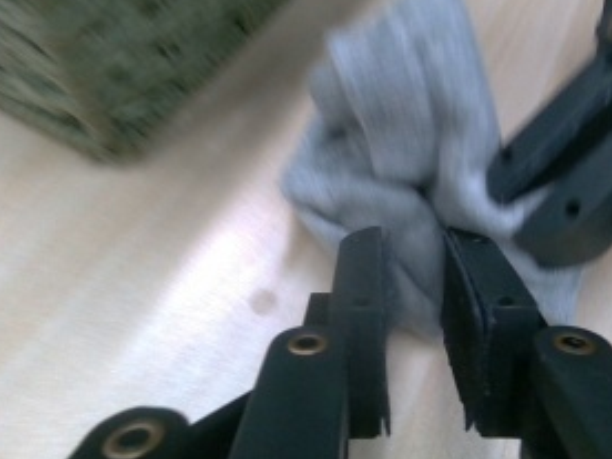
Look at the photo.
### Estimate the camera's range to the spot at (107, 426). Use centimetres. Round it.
~6 centimetres

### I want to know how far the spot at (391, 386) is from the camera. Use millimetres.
~109 millimetres

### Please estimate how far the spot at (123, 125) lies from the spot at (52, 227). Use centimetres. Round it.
~3 centimetres

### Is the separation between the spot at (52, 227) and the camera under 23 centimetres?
yes

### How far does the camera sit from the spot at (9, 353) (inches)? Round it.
~4 inches

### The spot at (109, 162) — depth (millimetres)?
~131 millimetres

